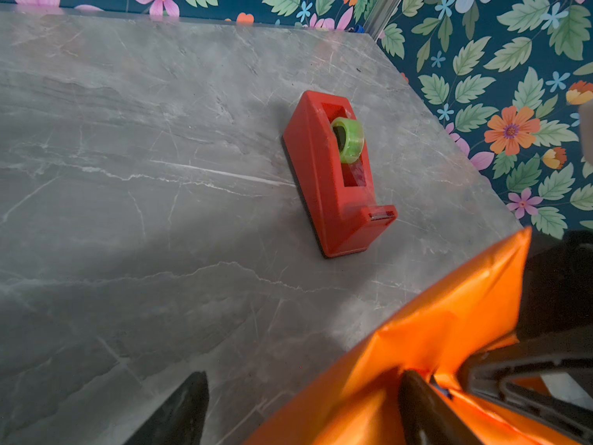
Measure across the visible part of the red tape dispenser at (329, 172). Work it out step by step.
Physical span: about 7.6 cm
Opposite edges: (299, 183), (368, 159)
Span in the image = sqrt((368 - 299)^2 + (183 - 159)^2) = 73 px
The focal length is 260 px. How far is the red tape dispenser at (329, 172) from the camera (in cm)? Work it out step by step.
Depth = focal length * physical span / span in the image = 260 * 7.6 / 73 = 27.1 cm
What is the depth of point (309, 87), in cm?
40.1
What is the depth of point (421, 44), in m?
0.569
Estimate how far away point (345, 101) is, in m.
0.289
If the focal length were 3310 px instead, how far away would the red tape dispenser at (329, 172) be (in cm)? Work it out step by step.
Depth = focal length * physical span / span in the image = 3310 * 7.6 / 73 = 344.6 cm
